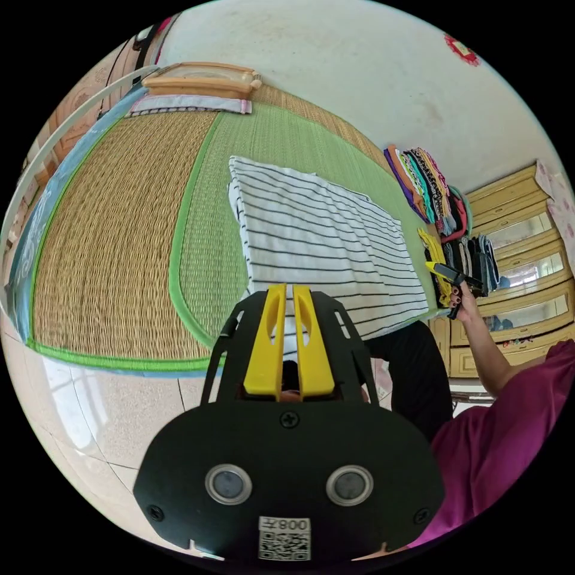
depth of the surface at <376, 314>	45.7 centimetres.
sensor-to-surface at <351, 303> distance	41.3 centimetres.
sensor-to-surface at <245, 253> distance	31.7 centimetres.
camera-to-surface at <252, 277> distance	30.3 centimetres.
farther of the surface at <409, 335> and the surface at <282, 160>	The surface at <409, 335>.
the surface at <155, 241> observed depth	25.6 centimetres.
